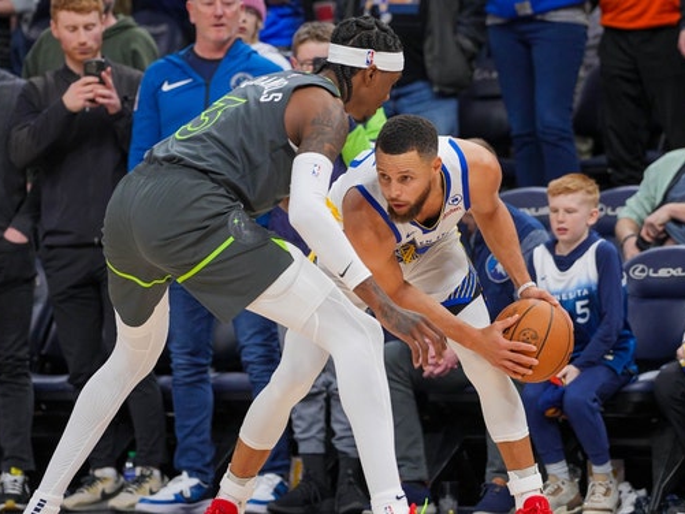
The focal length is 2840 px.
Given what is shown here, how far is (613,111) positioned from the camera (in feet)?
56.7

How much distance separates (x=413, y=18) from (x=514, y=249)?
5.94 meters

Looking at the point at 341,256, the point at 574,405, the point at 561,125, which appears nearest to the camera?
the point at 341,256

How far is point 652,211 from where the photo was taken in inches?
616

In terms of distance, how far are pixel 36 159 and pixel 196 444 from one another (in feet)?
5.91

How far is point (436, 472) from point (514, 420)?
322 centimetres

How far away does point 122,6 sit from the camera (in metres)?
19.1

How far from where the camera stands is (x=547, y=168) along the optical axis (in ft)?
55.8

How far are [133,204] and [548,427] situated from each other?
3828 mm

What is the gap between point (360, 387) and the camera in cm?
997

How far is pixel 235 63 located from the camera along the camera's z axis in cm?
1483

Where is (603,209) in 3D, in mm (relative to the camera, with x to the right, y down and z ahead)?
(1502, -271, 16341)

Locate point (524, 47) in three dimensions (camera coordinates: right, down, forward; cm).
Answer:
(109, -126, 1709)

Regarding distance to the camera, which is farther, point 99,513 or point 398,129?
point 99,513

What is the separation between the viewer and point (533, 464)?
37.7 feet

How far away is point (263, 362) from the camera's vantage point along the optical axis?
1460 cm

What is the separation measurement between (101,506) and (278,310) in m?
4.86

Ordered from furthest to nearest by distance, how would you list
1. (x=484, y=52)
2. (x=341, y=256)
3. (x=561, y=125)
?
(x=484, y=52) > (x=561, y=125) > (x=341, y=256)

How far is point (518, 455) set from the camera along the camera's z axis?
11.4m

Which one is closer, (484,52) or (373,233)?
(373,233)

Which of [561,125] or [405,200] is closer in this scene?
[405,200]

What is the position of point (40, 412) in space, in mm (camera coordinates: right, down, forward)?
(-1733, 890, 16305)

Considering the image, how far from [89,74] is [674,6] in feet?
12.8
